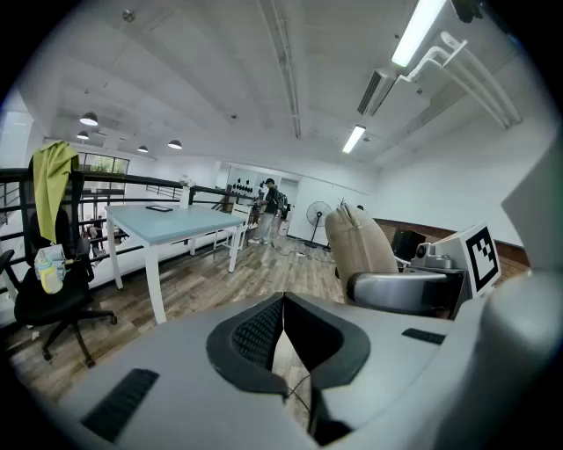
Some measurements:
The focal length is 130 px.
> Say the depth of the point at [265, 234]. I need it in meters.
Around 3.18 m.
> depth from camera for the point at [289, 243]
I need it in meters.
Close to 3.89 m.
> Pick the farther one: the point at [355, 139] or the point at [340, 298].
It's the point at [355, 139].
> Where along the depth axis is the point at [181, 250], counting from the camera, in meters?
It's about 1.66 m away.
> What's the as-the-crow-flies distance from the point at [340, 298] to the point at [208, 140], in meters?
Roughly 6.46 m.
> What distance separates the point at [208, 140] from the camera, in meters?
I'd estimate 4.40 m.
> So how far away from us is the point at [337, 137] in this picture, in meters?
Roughly 3.45 m.
